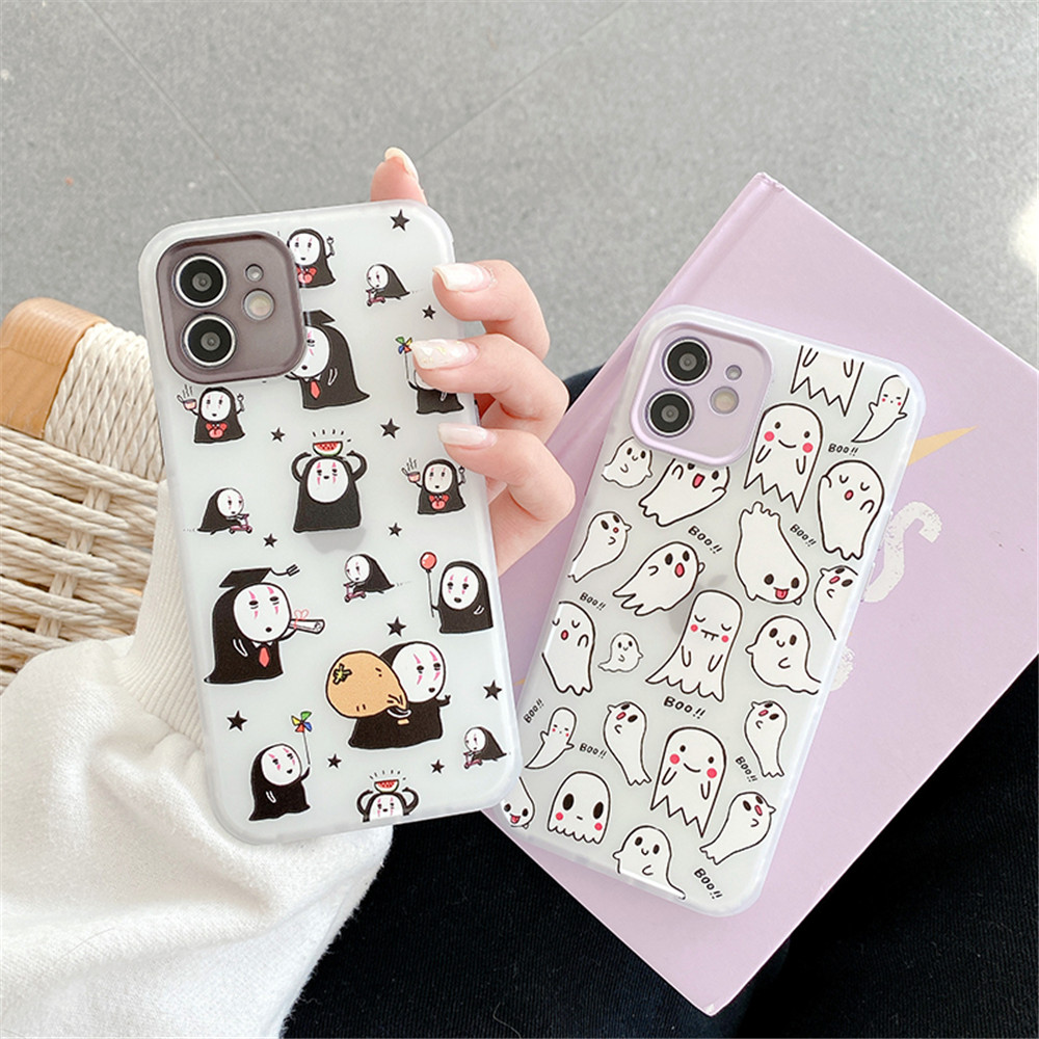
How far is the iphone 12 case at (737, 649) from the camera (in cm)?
27.7
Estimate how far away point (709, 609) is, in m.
0.27
